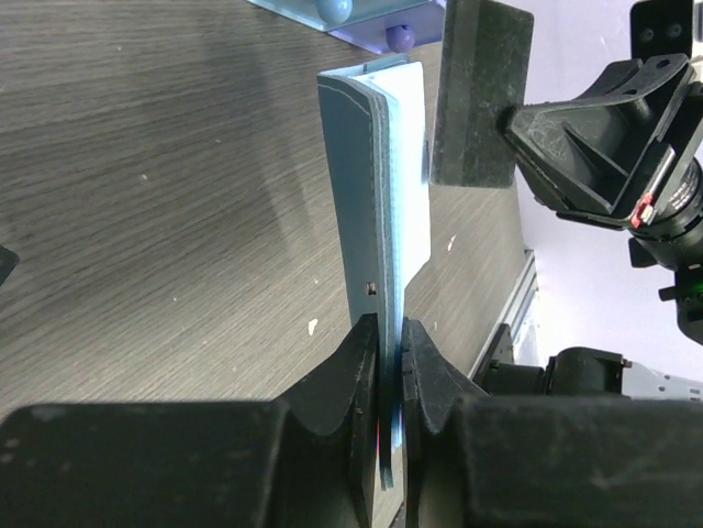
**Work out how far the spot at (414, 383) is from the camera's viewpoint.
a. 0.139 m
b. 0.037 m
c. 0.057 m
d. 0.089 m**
d. 0.089 m

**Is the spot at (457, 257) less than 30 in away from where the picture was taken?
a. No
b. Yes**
b. Yes

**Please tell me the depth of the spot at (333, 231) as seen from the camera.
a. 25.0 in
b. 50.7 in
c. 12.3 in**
c. 12.3 in

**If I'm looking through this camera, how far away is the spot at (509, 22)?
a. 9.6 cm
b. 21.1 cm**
b. 21.1 cm

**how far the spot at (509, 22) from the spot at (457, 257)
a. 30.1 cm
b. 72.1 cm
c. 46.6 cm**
a. 30.1 cm

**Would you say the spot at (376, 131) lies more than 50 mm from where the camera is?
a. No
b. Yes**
b. Yes

